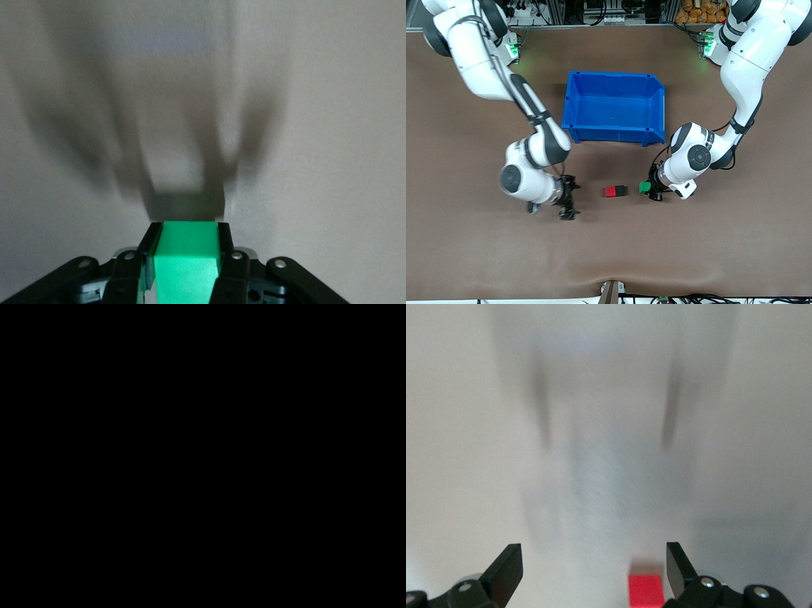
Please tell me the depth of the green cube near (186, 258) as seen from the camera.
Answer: About 0.126 metres.
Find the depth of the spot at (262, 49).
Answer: About 0.118 metres.
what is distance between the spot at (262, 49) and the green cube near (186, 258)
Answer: About 0.111 metres.
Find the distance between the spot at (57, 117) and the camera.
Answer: About 0.133 metres.
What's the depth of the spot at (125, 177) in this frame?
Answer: About 0.150 metres.
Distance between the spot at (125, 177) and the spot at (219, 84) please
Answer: About 0.079 metres.
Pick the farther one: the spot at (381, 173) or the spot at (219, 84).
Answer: The spot at (381, 173).
